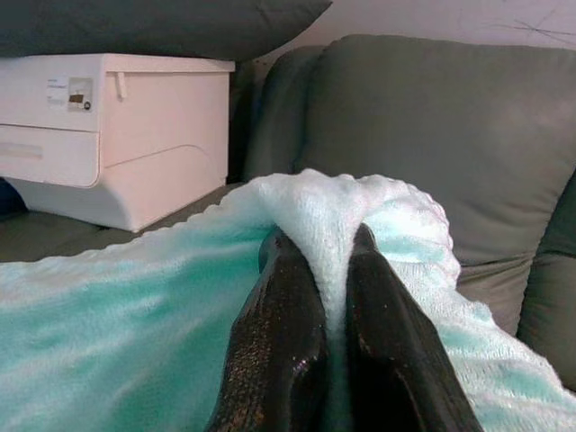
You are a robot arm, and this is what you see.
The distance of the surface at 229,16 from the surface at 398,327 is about 71.5 centimeters.
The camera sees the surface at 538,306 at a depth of 69.9 centimeters.
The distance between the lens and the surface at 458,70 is 67.5 centimeters.
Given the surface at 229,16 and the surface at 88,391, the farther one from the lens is the surface at 229,16.
